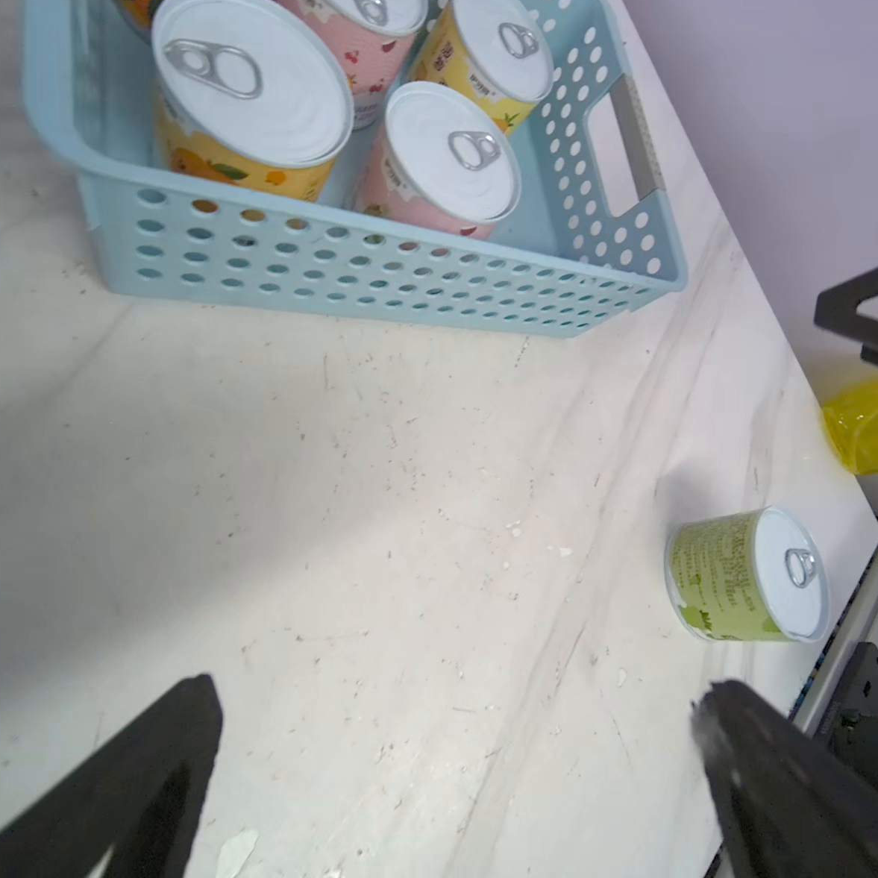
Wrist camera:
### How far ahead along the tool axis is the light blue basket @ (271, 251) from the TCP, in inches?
Roughly 5.5 inches ahead of the tips.

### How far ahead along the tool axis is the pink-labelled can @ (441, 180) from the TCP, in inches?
Roughly 7.8 inches ahead of the tips.

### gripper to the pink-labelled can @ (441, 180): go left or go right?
Left!

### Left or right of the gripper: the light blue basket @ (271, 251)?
Left, as far as I can tell.

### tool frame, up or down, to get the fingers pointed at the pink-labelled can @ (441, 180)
Go up.

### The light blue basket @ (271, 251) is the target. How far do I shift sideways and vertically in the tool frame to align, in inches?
Shift 2.9 inches left and 2.2 inches up.

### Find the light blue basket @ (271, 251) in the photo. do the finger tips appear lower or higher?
In the photo, the finger tips appear lower than the light blue basket @ (271, 251).

